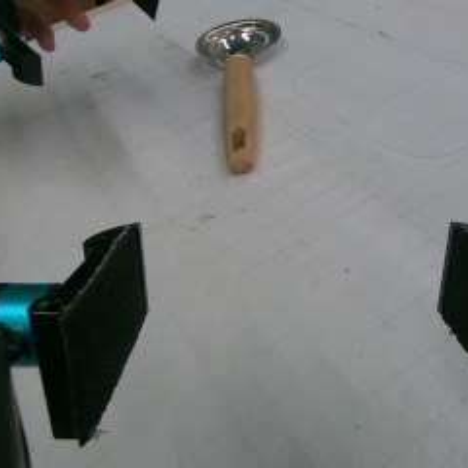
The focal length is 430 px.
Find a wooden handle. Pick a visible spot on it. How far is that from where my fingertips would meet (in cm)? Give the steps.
Where the fingertips would meet: pixel (283, 258), depth ≈ 11.2 cm
Wooden handle: pixel (238, 80), depth ≈ 29.9 cm
Ahead = object depth − fingertip depth = 29.9 − 11.2 = 18.7 cm
Right of the fingertips ≈ -1.7 cm
Down from the fingertips ≈ -11.4 cm
Distance = √(ahead² + right² + down²) = √(18.7² + (-1.7)² + (-11.4)²) = 22.0 cm
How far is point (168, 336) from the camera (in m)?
0.188
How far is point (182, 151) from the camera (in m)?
0.285
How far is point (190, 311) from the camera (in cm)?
19.5
